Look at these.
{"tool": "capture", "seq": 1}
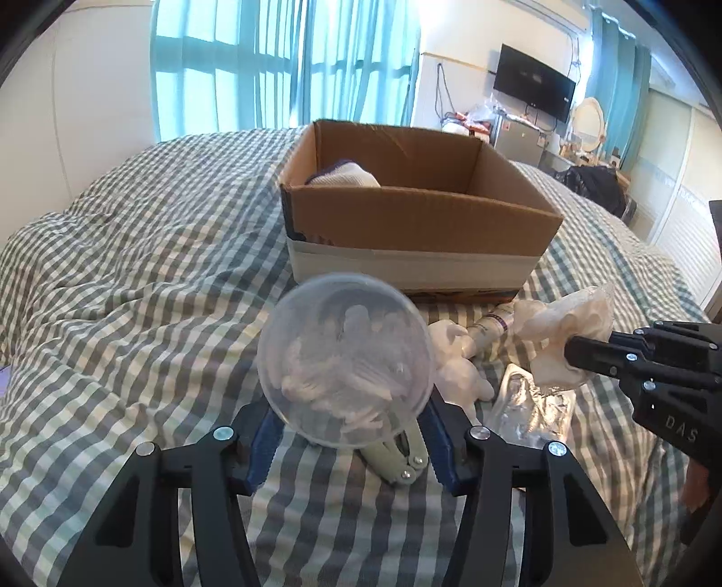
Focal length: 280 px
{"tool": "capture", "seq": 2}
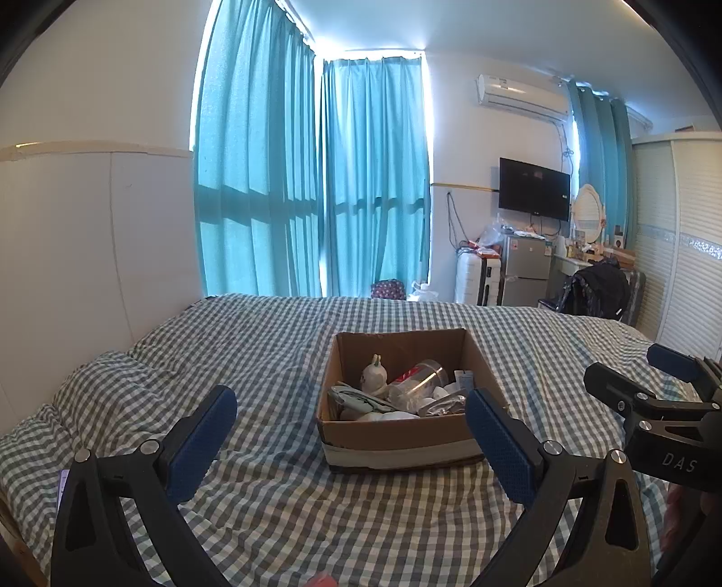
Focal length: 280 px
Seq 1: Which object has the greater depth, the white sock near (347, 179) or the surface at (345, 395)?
It's the white sock near (347, 179).
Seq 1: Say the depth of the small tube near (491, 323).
Depth: 217 millimeters.
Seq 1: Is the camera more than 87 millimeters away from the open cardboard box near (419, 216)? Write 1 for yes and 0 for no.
1
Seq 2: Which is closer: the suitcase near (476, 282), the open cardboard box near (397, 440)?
The nearer one is the open cardboard box.
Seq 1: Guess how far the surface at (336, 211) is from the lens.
Around 164 millimeters.
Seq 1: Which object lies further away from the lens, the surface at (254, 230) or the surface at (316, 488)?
My answer is the surface at (254, 230).
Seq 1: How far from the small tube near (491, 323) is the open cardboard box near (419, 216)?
I get 116 millimeters.
